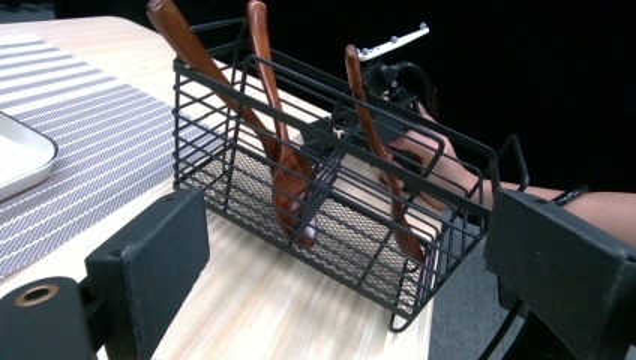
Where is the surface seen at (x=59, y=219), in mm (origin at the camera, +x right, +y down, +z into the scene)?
(-183, 28, 229)

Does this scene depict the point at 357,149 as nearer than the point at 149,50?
Yes

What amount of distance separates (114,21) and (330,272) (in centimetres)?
56.1

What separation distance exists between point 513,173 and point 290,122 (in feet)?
4.461

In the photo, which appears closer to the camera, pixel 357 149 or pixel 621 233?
pixel 357 149

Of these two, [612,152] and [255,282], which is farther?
[612,152]

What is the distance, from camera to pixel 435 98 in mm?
352

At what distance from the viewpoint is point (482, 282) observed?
1.277 metres

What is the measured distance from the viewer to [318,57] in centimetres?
132.1

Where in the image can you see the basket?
(323,186)

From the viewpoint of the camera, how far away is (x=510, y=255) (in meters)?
0.087

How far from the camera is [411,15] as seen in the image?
1121 mm

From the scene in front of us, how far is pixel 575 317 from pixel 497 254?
26mm

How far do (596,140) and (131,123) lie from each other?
141.3 centimetres

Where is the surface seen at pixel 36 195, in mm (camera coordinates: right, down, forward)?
(-207, 11, 238)

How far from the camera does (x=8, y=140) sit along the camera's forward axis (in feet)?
0.871

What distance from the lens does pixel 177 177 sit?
251mm

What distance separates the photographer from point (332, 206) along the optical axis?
328 mm
